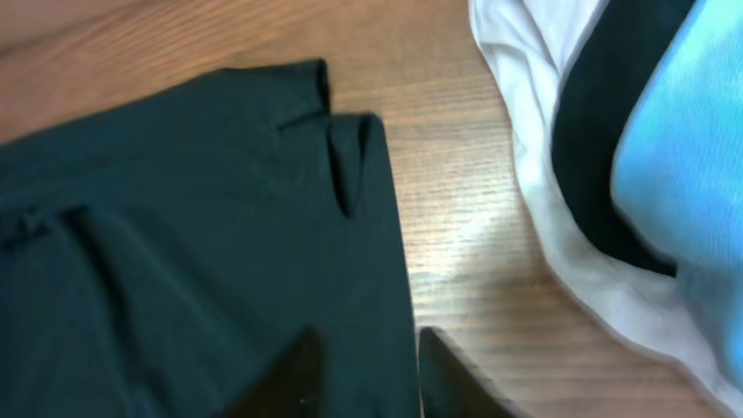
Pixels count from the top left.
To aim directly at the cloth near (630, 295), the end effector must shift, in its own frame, down.
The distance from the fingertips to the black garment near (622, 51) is 108 mm.
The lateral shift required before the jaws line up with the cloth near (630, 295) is 102 mm to the right.
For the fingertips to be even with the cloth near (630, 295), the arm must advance 47 mm.
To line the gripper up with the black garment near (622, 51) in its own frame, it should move 72 mm to the right and 67 mm up.
